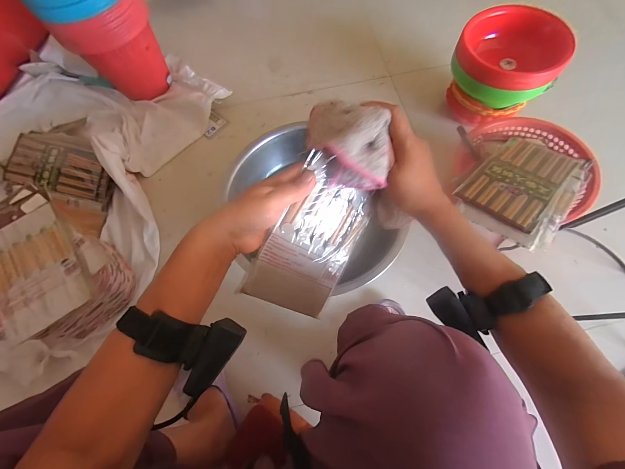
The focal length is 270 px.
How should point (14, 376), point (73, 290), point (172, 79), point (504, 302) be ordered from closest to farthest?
point (504, 302) < point (73, 290) < point (14, 376) < point (172, 79)

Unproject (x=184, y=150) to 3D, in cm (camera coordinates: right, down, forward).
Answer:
(-36.0, -23.7, 75.1)

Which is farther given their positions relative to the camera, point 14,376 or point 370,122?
point 14,376

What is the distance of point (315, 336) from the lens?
0.58m

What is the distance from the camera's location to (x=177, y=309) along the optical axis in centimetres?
24.8

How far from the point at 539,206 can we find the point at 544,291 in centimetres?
27.5

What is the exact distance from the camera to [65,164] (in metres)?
0.68

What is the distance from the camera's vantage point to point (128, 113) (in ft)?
2.54

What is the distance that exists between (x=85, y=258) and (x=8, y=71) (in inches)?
34.20

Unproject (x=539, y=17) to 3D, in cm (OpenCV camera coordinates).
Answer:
(50.7, -48.3, 59.8)

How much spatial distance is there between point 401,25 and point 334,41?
1.01 m

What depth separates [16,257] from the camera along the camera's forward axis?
1.404 feet

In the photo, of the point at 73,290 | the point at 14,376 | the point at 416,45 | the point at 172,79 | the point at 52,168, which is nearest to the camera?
the point at 73,290

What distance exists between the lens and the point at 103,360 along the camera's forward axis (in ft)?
0.72

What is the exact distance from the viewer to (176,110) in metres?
0.78

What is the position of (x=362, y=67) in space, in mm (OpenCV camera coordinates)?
(161, -534, 855)

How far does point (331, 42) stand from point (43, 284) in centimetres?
116.6

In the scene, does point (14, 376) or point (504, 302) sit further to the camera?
point (14, 376)

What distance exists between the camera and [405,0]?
1.66 meters

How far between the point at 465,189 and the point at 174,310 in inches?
19.12

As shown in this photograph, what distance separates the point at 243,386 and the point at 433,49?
2080mm

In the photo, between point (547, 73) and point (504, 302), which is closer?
point (504, 302)

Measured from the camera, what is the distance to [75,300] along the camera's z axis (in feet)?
1.33
